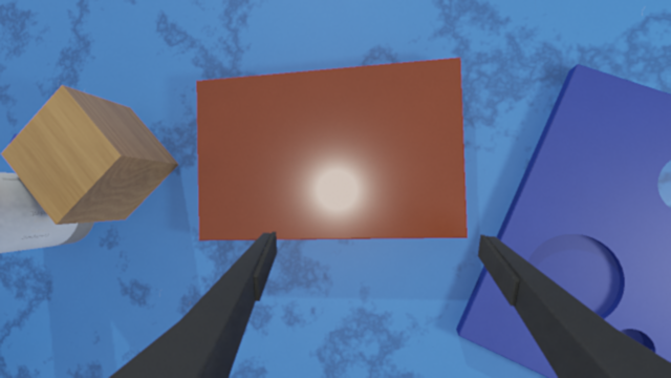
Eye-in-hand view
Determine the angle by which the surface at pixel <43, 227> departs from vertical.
0°

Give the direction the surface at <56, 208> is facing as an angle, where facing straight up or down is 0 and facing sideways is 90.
0°

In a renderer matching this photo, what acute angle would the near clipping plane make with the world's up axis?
79°

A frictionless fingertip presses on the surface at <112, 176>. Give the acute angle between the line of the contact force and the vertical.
90°

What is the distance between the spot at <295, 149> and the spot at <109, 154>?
10.4 centimeters

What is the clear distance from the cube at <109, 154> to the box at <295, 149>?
2.7 centimeters

